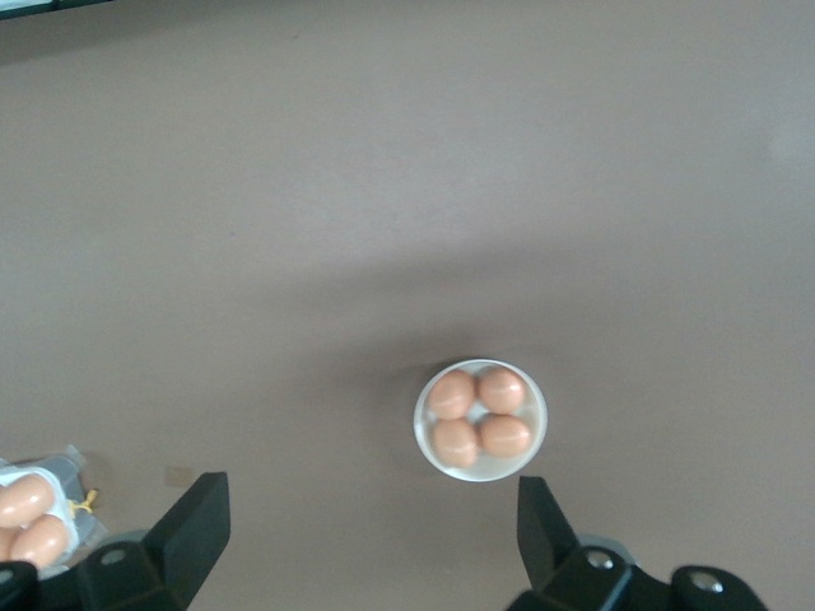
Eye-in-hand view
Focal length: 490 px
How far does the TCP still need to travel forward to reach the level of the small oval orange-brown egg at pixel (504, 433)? About 0.285 metres.
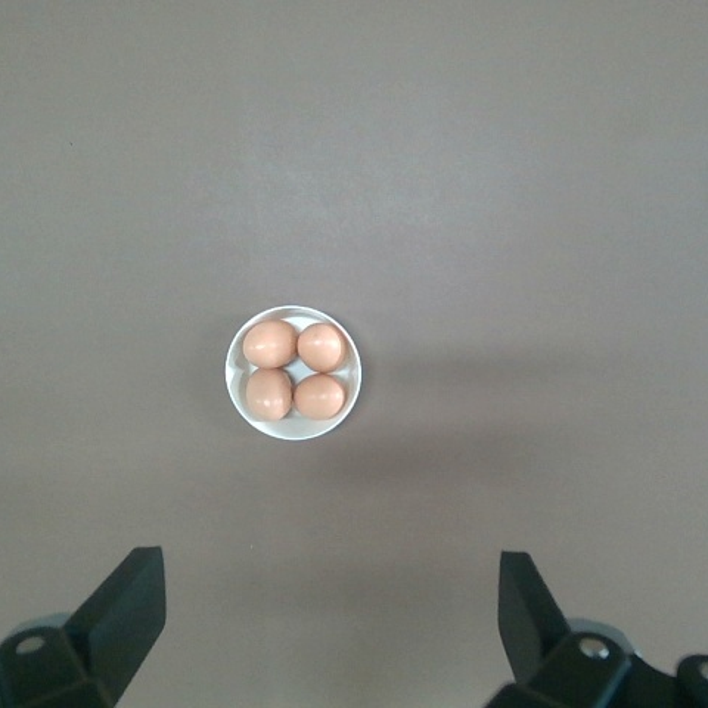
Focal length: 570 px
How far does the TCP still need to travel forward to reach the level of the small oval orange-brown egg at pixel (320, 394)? About 0.341 metres.
